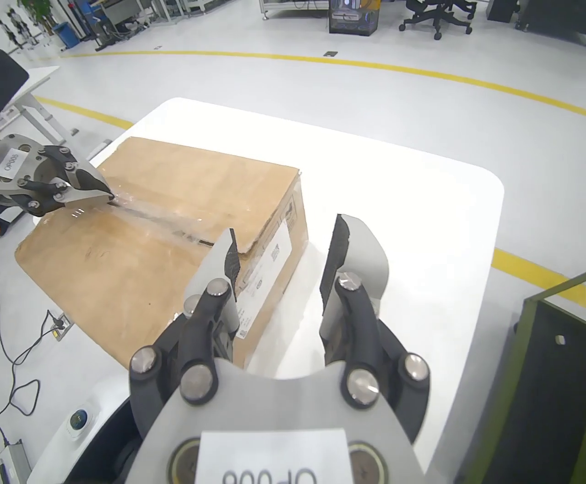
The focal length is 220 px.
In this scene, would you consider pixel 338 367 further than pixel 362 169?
No

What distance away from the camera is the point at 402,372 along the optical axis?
6.3cm

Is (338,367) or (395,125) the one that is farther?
(395,125)

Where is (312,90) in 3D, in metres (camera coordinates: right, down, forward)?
(0.250, -1.175, 1.739)

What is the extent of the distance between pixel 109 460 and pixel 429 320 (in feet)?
2.81

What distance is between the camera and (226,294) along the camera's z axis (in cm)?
8.6

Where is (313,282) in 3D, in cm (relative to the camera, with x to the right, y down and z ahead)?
(4.8, 7.6, 34.9)

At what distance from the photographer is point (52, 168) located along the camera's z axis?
24.0 cm

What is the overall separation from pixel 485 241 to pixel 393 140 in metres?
1.21

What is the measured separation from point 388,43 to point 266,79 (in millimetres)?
1253

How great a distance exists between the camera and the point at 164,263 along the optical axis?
0.21m

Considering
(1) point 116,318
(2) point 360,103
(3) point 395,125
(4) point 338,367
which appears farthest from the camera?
(2) point 360,103

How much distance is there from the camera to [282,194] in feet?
0.75

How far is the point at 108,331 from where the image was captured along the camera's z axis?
18.9cm

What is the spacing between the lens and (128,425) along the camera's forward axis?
559 mm

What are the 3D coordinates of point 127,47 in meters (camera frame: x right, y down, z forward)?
(-2.520, -3.061, 3.336)

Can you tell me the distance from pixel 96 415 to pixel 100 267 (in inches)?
23.37

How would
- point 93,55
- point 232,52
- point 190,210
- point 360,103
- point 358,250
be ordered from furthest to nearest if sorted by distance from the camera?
point 93,55
point 232,52
point 360,103
point 190,210
point 358,250

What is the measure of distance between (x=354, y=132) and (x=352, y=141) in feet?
3.50

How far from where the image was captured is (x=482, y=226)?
1.096 ft

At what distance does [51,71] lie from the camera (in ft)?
4.31

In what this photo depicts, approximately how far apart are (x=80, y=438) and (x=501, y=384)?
4.180 feet

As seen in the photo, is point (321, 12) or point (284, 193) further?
point (321, 12)
